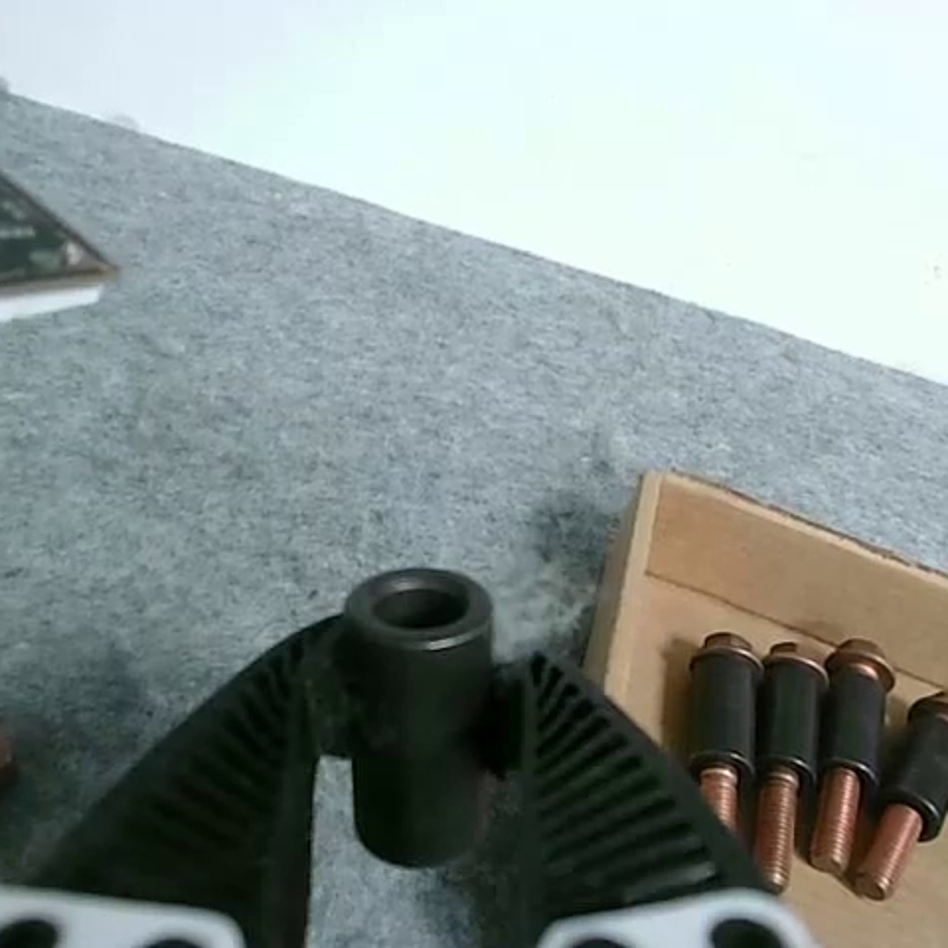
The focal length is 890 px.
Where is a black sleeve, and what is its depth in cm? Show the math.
Position in the image: (415, 711)
Opposite edges: (396, 864), (422, 569)
Apparent span = √((422 − 396)² + (864 − 569)²) = 296 px
True span ≈ 4.1 cm
Distance from the camera = focal length × true span / apparent span = 890 × 4.1 / 296 = 12.3 cm
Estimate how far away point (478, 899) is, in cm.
20.1
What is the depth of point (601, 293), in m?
0.431
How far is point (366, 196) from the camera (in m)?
0.438
